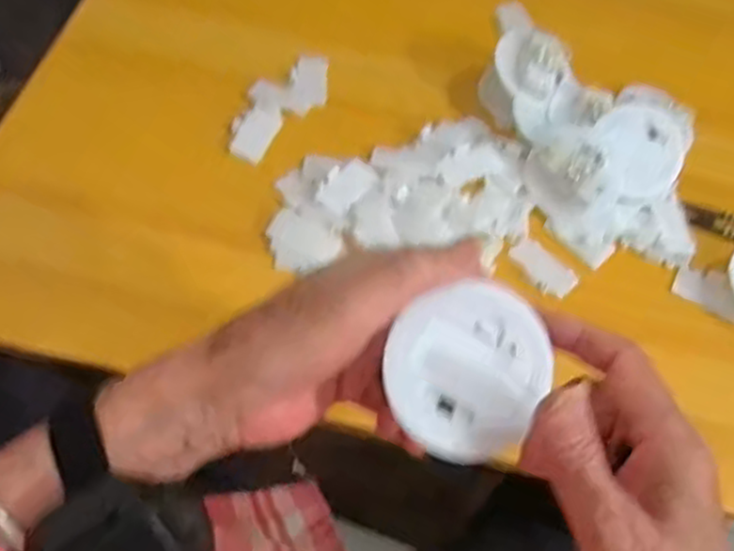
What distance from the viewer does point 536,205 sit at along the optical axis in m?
0.528

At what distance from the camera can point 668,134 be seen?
0.532 metres

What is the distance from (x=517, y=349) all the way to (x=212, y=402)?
0.119 m

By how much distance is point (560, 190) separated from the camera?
516 millimetres

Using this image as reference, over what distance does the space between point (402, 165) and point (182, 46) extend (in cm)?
19.8

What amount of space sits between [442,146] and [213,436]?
319 millimetres

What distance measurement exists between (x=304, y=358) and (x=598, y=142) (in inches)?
13.03

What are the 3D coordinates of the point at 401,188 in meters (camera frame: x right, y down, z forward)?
(0.024, -0.061, 0.521)

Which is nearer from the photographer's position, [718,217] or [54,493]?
[54,493]

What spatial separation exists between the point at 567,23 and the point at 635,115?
0.598 ft

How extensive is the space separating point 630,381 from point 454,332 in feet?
0.225

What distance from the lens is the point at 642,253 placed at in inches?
20.46

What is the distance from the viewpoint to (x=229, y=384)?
10.83 inches

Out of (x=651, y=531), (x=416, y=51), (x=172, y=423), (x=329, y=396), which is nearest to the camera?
(x=651, y=531)

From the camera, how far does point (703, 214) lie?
545 mm

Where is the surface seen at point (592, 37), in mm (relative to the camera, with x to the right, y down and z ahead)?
(201, -212, 664)

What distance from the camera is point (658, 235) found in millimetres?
522

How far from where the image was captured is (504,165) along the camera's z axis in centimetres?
53.4

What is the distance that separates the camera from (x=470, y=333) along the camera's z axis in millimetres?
293

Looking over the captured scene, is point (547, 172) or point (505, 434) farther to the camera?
point (547, 172)

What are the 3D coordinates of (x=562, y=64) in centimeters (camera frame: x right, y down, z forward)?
(14.5, -15.7, 55.5)

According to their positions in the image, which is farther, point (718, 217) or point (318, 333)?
point (718, 217)

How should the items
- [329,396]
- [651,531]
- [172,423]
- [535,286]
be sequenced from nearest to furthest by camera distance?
[651,531]
[172,423]
[329,396]
[535,286]
